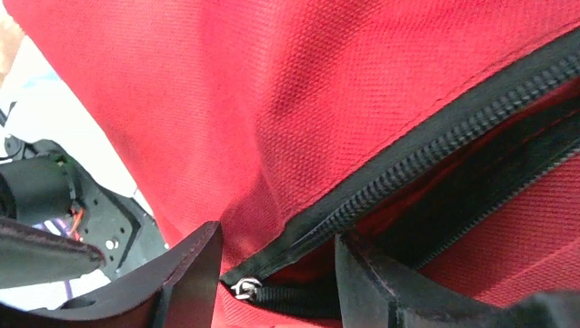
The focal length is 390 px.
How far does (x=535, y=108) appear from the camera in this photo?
0.098 meters

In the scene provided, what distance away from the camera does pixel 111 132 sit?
167 millimetres

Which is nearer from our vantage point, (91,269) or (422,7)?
(422,7)

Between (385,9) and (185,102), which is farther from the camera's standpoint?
(185,102)

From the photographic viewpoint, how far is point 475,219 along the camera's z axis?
4.33 inches

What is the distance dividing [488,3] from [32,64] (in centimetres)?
27.9

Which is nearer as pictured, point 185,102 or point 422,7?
point 422,7

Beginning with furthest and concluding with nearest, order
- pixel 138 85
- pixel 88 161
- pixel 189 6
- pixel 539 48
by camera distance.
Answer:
pixel 88 161 > pixel 138 85 > pixel 189 6 > pixel 539 48

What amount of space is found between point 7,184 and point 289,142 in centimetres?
32.7

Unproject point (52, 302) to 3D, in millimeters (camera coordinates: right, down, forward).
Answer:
(-273, 158, 435)

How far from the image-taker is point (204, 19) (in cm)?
12.1

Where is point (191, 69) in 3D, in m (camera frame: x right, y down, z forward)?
(-0.033, -0.031, 0.130)

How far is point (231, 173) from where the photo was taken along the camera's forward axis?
130mm

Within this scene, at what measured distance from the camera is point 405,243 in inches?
4.80

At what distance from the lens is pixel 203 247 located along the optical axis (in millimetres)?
112

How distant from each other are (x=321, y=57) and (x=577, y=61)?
0.050 meters

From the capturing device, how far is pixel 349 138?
3.71 inches

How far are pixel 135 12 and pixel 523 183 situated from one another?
0.131 meters

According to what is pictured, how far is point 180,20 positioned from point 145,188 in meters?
0.077

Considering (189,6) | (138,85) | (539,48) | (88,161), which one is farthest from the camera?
(88,161)

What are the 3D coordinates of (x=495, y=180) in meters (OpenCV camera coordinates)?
(0.056, 0.004, 0.106)

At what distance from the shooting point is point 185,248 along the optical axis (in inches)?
4.32

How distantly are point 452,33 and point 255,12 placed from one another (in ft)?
0.152
